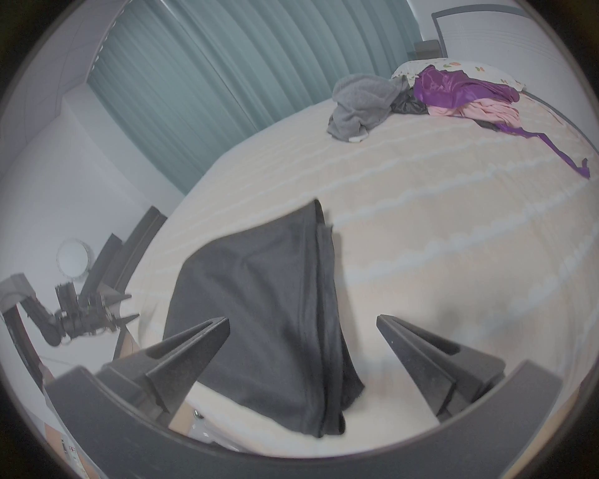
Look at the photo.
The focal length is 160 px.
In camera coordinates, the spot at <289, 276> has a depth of 15.9 centimeters.
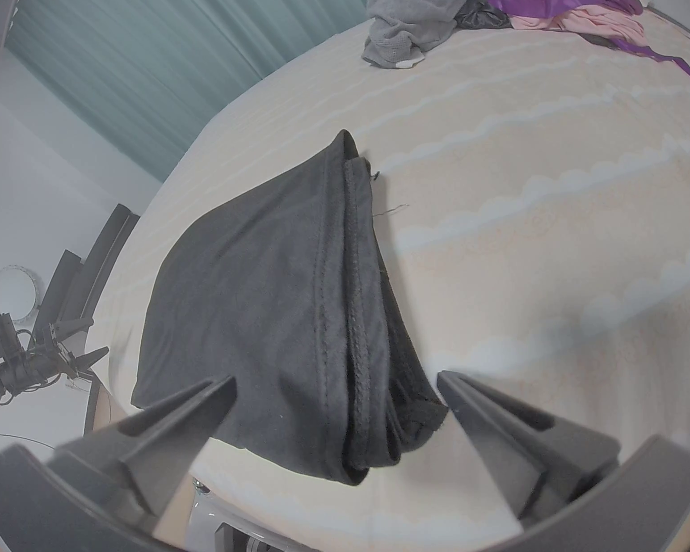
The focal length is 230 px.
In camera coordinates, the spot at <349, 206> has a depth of 14.1 centimeters.
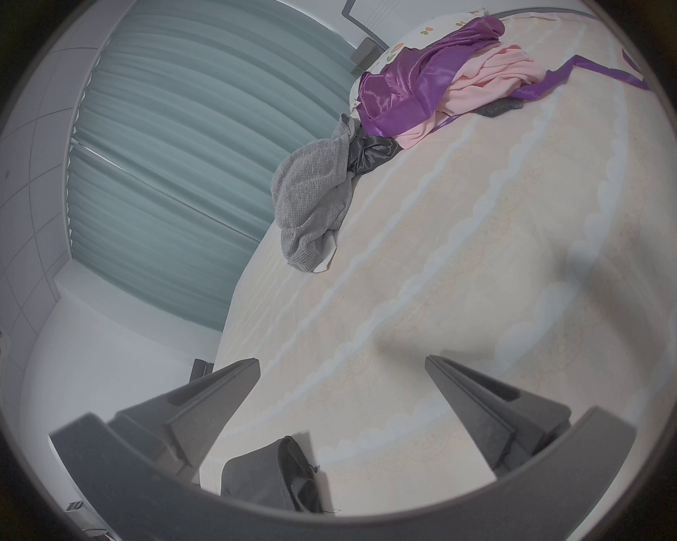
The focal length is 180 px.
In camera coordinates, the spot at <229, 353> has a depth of 58.7 centimeters.
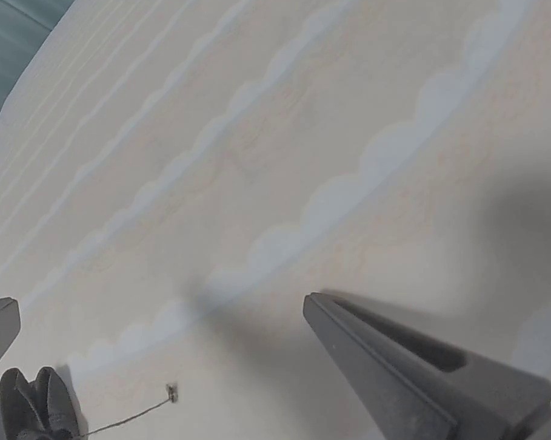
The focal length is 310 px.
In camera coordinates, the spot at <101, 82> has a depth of 27.9 centimeters.
